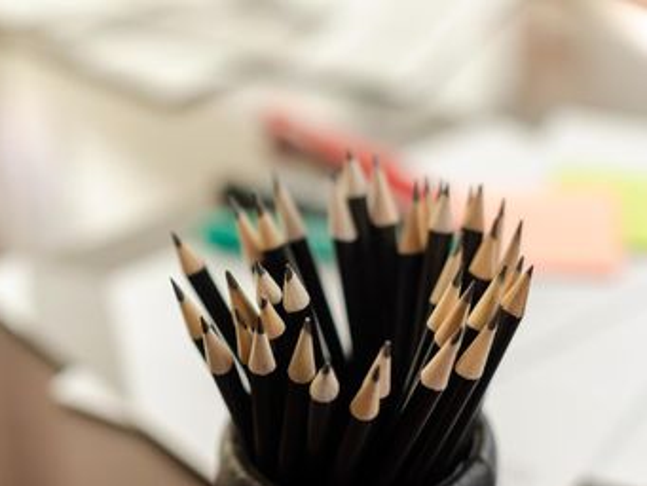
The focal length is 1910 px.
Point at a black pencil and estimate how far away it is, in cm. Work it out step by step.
Position in the image: (494, 361)
Edges: (446, 467), (532, 266)
Apparent size = √((532 − 446)² + (467 − 266)²) = 219 px
Actual size ≈ 6.6 cm
Distance from the camera = focal length × actual size ÷ apparent size = 1910 × 6.6 ÷ 219 = 57.6 cm
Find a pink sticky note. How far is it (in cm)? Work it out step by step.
Position in the image: (562, 228)
Edges: (456, 196), (623, 249)
Apparent size = √((623 − 456)² + (249 − 196)²) = 175 px
Actual size ≈ 8.3 cm
Distance from the camera = focal length × actual size ÷ apparent size = 1910 × 8.3 ÷ 175 = 90.6 cm
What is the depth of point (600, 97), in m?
1.142
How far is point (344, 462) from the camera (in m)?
0.591
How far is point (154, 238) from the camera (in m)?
0.973
